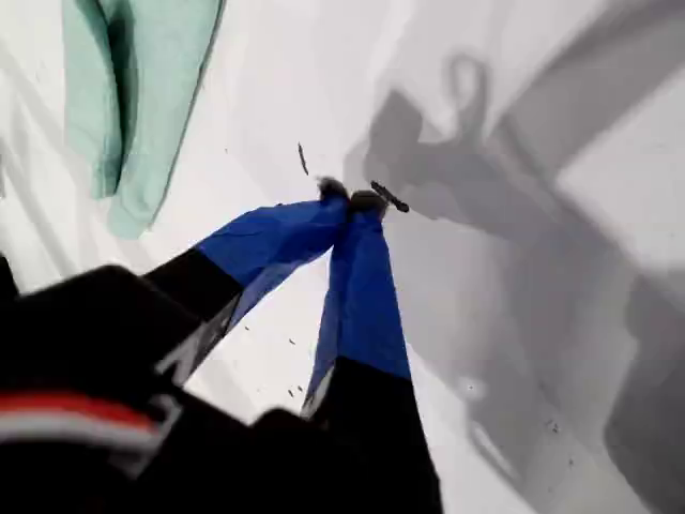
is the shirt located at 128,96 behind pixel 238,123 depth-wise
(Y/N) Y
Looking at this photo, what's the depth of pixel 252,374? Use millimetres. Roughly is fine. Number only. 267
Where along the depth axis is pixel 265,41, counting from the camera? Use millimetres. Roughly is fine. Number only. 193
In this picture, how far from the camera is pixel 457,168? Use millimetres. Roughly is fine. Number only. 151
